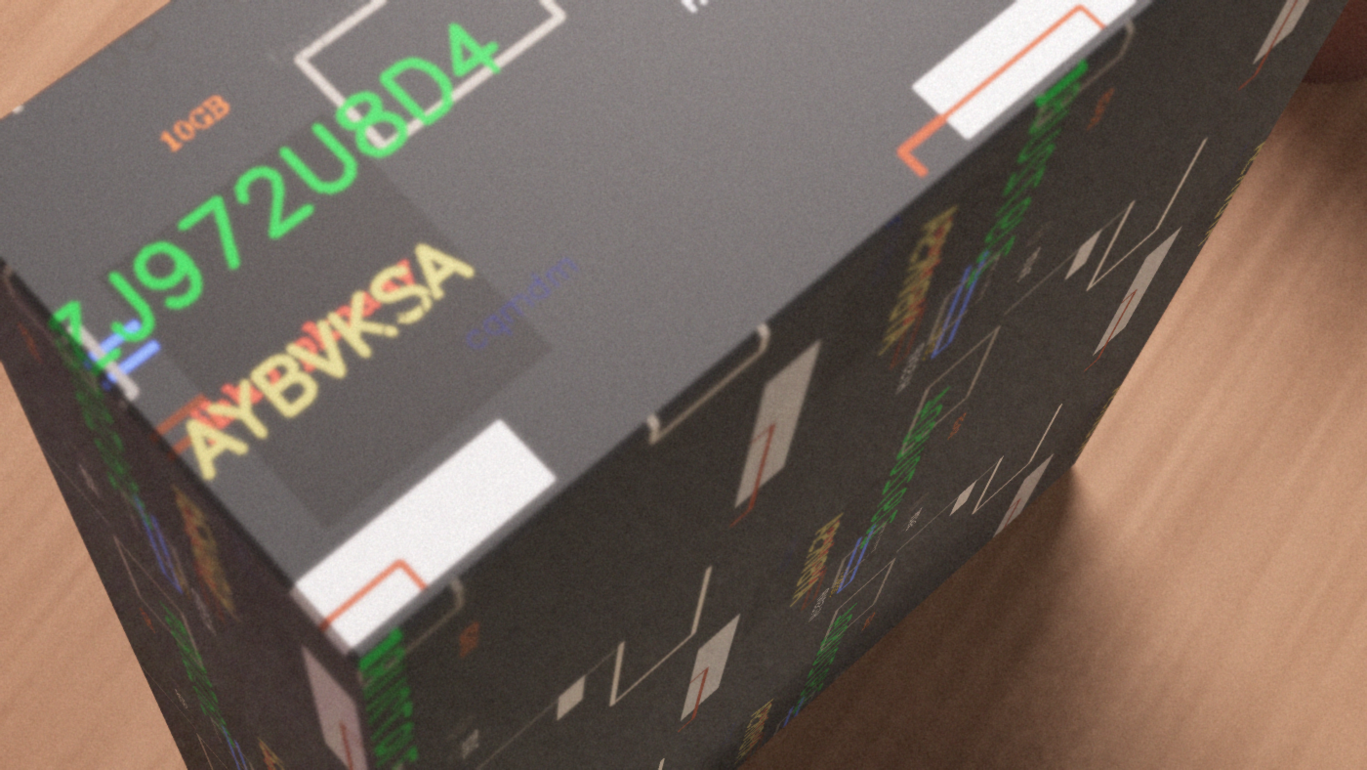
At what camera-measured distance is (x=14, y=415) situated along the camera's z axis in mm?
441

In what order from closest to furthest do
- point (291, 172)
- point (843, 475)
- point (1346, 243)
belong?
1. point (291, 172)
2. point (843, 475)
3. point (1346, 243)

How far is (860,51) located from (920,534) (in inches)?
6.17

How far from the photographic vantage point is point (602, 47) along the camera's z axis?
23.0cm

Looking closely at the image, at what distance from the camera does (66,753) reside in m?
0.417

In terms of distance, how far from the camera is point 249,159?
222 millimetres

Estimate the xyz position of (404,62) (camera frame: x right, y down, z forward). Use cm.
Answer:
(-2.6, -3.0, 22.7)

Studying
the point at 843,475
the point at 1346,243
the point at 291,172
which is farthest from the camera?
the point at 1346,243

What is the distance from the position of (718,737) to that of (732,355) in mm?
171

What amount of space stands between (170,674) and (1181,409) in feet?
0.685

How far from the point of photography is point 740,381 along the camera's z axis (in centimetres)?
22.6

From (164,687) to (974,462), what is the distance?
123 millimetres

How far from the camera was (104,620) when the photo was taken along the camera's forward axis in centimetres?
42.7

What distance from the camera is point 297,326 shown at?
0.216 meters

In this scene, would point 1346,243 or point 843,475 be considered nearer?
point 843,475

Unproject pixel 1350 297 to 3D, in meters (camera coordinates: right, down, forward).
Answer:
(0.128, -0.017, 0.470)

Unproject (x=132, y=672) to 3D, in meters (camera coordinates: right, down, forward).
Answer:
(-0.096, 0.050, 0.424)

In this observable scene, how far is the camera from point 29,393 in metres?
0.256

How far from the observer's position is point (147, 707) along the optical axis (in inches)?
16.59

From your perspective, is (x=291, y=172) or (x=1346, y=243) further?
(x=1346, y=243)

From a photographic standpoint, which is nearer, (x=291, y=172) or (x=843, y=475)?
(x=291, y=172)

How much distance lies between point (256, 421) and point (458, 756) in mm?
58

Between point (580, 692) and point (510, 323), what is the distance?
7.2 cm
